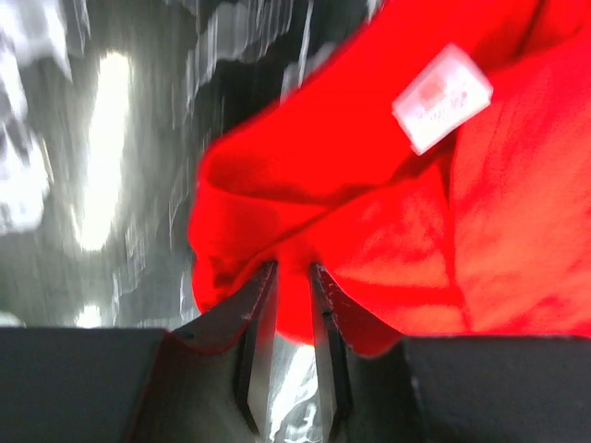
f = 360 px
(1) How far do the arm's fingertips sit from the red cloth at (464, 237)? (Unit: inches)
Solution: 2.8
